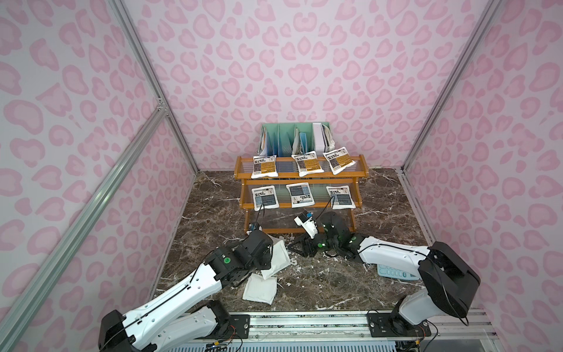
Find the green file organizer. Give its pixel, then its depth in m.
(283, 139), 1.106 m
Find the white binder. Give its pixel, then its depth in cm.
(317, 129), 103.8 cm
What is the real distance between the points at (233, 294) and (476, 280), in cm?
73.4
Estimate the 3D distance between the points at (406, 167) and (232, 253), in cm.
110.3
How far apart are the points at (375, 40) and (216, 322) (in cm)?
108.0
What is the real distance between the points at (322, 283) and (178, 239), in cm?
64.8
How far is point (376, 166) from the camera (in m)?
1.266
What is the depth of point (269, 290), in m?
0.824
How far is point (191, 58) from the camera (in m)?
0.844
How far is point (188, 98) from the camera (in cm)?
95.6
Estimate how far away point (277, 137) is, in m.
1.080
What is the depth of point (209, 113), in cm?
101.8
